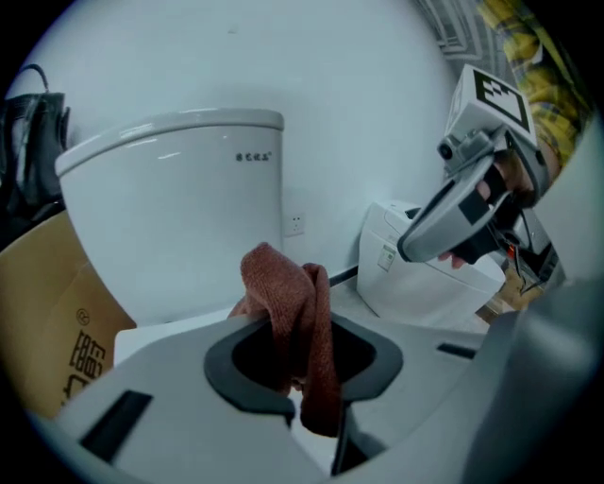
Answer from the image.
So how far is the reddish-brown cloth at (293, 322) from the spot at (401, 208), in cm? Best guess: 65.3 centimeters.
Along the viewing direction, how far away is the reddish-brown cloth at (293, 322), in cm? About 7.5 centimeters.
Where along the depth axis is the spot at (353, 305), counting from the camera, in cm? Depth: 72.1 centimeters.
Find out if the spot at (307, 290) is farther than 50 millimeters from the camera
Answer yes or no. Yes
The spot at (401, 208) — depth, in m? Roughly 0.530 meters.
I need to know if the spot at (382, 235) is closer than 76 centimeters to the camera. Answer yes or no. Yes
